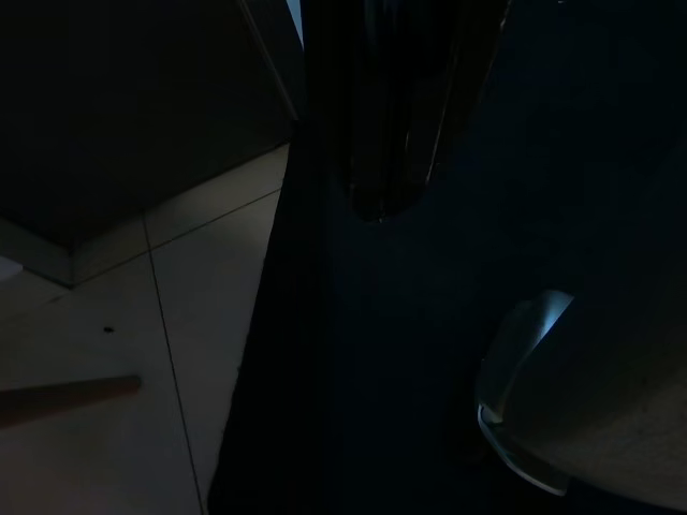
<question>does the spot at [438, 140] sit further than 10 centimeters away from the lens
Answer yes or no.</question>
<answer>No.</answer>
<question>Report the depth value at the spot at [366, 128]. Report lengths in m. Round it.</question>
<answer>0.07 meters.</answer>
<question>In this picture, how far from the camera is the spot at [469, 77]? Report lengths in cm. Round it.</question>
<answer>6 centimeters.</answer>
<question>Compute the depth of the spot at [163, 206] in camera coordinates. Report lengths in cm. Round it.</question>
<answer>80 centimeters.</answer>
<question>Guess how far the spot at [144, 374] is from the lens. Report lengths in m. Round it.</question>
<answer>0.69 meters.</answer>
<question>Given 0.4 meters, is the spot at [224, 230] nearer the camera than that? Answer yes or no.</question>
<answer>No.</answer>
